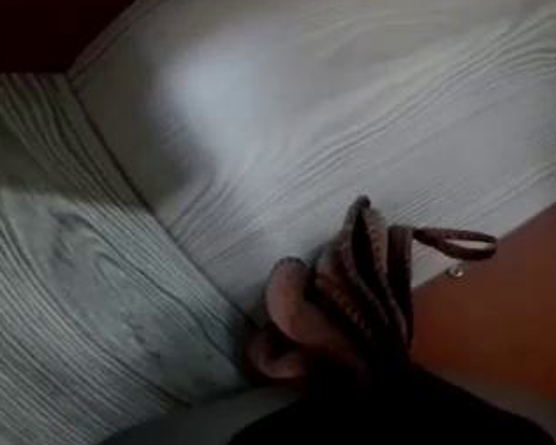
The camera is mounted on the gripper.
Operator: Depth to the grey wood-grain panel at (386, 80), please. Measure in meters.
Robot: 0.109 m.
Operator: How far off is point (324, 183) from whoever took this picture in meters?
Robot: 0.132 m.
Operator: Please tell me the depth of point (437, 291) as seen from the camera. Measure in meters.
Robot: 0.131 m.
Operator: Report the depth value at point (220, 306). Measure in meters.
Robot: 0.161 m.
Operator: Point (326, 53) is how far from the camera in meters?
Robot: 0.109 m.
